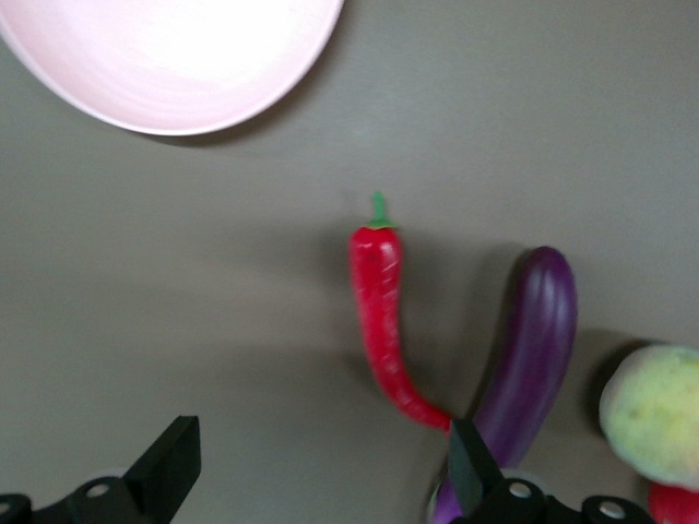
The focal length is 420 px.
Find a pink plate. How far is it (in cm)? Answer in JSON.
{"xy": [165, 66], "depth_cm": 24.6}
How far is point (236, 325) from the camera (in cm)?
28.6
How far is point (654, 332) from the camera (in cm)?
27.9
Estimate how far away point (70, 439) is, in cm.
31.0
